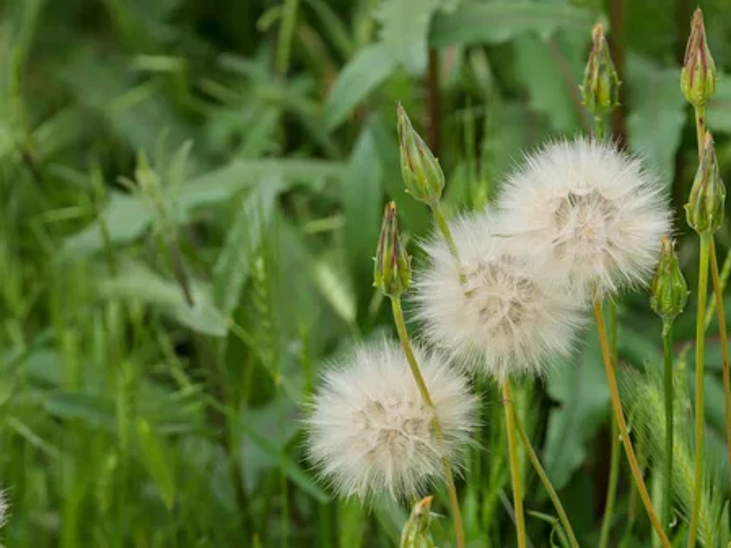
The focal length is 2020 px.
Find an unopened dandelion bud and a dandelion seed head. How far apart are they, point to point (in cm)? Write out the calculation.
Unopened dandelion bud: pixel (419, 163), depth ~ 46.4 cm
Dandelion seed head: pixel (588, 213), depth ~ 47.9 cm
Difference in the image plane ~ 4.1 cm
Depth difference = 47.9 - 46.4 = 1.5 cm
Total distance = sqrt(difference in the image plane**2 + depth difference**2) = sqrt(4.1**2 + 1.5**2) = 4.4 cm
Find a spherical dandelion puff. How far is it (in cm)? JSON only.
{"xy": [388, 423], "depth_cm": 49.2}
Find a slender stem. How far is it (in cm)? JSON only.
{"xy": [668, 415], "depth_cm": 49.9}
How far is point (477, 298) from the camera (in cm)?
48.7
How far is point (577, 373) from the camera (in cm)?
73.1
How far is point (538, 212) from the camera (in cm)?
48.1
